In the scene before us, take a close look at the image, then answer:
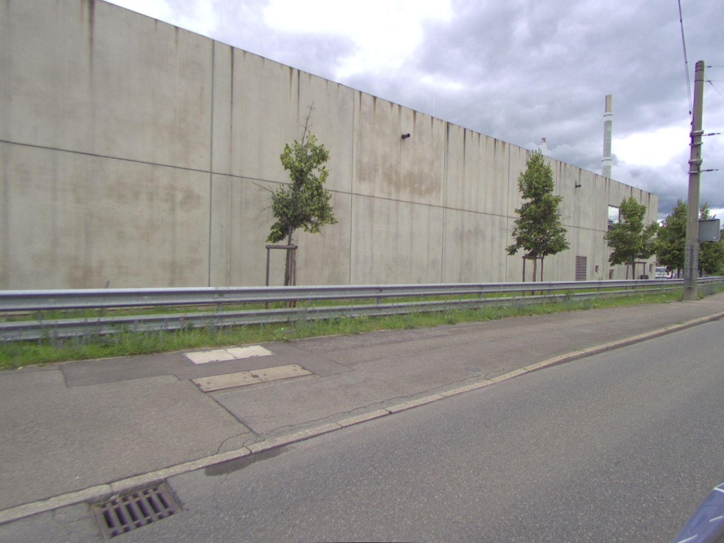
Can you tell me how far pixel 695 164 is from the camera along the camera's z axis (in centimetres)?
2122

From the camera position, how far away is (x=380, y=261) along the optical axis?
17.2 metres

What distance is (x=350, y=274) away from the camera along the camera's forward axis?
1629 cm

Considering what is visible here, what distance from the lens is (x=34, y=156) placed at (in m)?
10.2

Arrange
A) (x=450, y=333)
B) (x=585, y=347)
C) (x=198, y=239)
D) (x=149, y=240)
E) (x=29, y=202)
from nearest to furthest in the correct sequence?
(x=585, y=347) < (x=450, y=333) < (x=29, y=202) < (x=149, y=240) < (x=198, y=239)

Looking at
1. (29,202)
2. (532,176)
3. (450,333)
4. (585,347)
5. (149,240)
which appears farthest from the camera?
(532,176)

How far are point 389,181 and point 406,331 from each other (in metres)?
9.13

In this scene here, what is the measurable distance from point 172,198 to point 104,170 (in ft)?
5.49

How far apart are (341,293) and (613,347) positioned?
5725mm

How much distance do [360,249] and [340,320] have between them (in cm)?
706

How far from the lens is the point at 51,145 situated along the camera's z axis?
1042cm

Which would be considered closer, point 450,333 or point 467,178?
point 450,333

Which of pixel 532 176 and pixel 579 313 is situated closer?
pixel 579 313

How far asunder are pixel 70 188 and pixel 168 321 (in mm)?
5127

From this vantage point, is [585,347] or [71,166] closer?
[585,347]

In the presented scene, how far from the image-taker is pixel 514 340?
8850 millimetres

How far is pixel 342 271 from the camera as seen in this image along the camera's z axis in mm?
16080

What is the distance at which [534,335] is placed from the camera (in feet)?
31.2

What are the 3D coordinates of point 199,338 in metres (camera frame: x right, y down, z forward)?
(-2.70, 1.06, 7.50)

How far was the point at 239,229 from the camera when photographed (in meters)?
13.5

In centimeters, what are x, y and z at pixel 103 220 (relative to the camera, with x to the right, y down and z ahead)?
(-637, -122, 1117)

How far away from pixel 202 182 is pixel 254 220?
1.81 meters

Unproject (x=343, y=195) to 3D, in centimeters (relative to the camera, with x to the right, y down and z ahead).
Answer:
(-66, -262, 1598)
